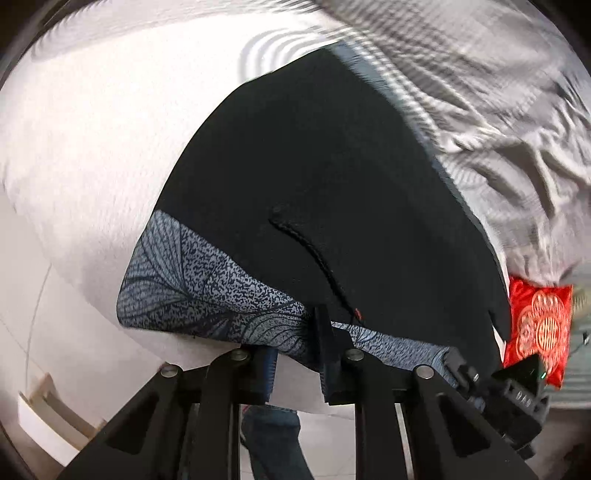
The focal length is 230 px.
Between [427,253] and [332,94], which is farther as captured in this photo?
[427,253]

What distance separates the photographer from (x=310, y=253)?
13.0 centimetres

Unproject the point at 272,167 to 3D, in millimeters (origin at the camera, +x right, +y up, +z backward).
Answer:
(-16, 49, -121)

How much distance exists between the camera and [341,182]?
144 mm

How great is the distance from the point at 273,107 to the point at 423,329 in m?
0.235

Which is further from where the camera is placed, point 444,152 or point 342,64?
point 444,152

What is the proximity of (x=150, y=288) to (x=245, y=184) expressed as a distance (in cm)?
7.4

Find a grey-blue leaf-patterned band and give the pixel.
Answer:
(192, 288)

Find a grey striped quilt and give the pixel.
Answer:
[480,92]

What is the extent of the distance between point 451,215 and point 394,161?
16.1cm

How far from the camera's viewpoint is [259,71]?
14.5cm

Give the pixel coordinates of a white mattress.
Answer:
(92, 155)

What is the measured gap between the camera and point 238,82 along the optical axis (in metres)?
0.136

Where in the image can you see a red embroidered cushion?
(539,321)

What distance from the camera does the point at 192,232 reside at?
0.104 m

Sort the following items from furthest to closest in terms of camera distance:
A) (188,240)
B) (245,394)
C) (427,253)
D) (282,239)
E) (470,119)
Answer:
(470,119)
(427,253)
(282,239)
(188,240)
(245,394)

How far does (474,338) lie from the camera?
0.263 metres

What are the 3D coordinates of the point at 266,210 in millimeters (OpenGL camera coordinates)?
(-18, 23, -119)

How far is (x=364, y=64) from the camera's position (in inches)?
8.15

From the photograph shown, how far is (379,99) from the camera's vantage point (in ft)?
0.660

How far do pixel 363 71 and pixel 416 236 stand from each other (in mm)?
215
